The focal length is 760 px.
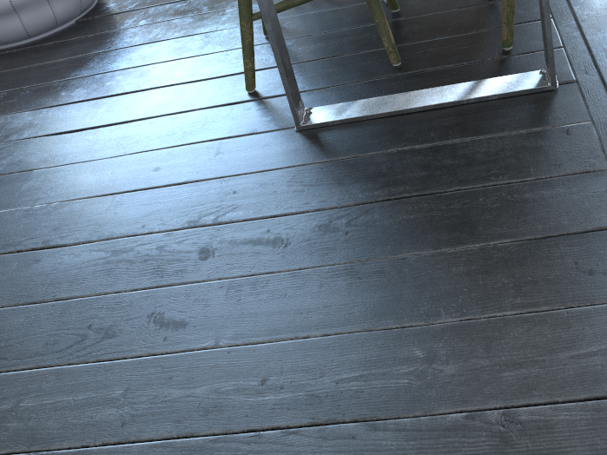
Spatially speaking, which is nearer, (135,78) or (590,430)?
(590,430)

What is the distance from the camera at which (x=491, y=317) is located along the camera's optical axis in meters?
1.21

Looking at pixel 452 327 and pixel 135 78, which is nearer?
pixel 452 327

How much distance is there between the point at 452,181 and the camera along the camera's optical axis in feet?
4.95

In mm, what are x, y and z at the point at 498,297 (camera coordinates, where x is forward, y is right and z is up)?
(1237, 316, -113)

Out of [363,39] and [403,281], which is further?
[363,39]

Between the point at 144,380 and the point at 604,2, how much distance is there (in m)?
1.49

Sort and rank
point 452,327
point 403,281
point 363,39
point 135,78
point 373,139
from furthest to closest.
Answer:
point 135,78 > point 363,39 > point 373,139 > point 403,281 > point 452,327

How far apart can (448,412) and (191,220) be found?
29.7 inches

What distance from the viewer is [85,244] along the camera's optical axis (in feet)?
5.50

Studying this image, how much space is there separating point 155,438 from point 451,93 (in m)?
1.00

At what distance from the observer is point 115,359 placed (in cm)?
137

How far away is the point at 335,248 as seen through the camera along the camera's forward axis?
56.9 inches

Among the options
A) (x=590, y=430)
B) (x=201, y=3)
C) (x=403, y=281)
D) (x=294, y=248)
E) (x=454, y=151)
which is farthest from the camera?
(x=201, y=3)

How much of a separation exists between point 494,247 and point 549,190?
0.18 metres

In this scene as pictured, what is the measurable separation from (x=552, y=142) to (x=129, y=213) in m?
0.93

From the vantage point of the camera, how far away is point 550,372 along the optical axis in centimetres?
110

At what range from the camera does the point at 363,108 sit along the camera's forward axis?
180cm

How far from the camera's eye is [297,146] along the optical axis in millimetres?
1768

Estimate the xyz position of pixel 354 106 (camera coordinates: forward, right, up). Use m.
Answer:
(1.82, 0.12, 0.29)

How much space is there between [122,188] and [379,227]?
68 cm

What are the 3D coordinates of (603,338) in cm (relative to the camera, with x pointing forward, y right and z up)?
(112, 44, -16)

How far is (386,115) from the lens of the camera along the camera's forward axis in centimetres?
177
